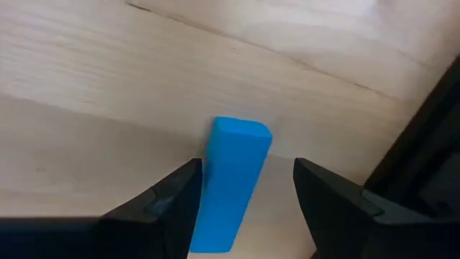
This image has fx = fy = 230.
| the light-blue bar block in-plane TCP correction | Left by 0.2 inches; up by 0.6 inches. |
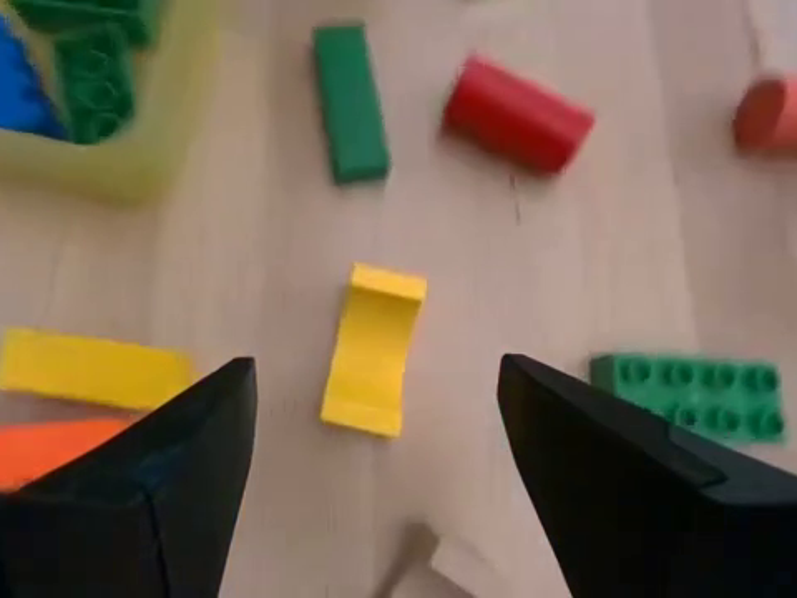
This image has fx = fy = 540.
| the orange bar @ [796, 115] in-plane TCP correction | Right by 7.5 inches; up by 1.9 inches. |
